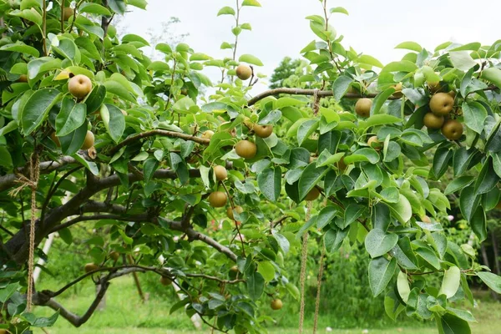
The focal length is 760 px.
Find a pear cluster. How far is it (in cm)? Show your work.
Location: (442, 116)
Opposite edges: (435, 93), (452, 139)
Size in the image = √((452 - 435)² + (139 - 93)²) = 49 px
Real size ≈ 14.2 cm
Distance from the camera = focal length · real size / size in the image = 760 · 14.2 / 49 = 220.2 cm
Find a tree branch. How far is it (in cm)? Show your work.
Location: (304, 93)
Opposite edges: (247, 103), (396, 98)
Size in the image = √((396 - 247)² + (103 - 98)²) = 149 px
Real size ≈ 51.3 cm
Distance from the camera = focal length · real size / size in the image = 760 · 51.3 / 149 = 261.7 cm
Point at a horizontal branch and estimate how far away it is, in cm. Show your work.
Location: (77, 210)
Opposite edges: (7, 245), (197, 169)
Size in the image = √((197 - 7)² + (245 - 169)²) = 205 px
Real size ≈ 86.3 cm
Distance from the camera = focal length · real size / size in the image = 760 · 86.3 / 205 = 319.9 cm
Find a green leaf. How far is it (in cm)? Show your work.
Location: (37, 108)
Opposite edges: (22, 131), (53, 88)
Size in the image = √((53 - 22)² + (131 - 88)²) = 53 px
Real size ≈ 14.6 cm
Distance from the camera = focal length · real size / size in the image = 760 · 14.6 / 53 = 209.4 cm
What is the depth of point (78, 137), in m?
2.22
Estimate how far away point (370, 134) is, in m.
2.29
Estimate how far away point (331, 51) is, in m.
2.55
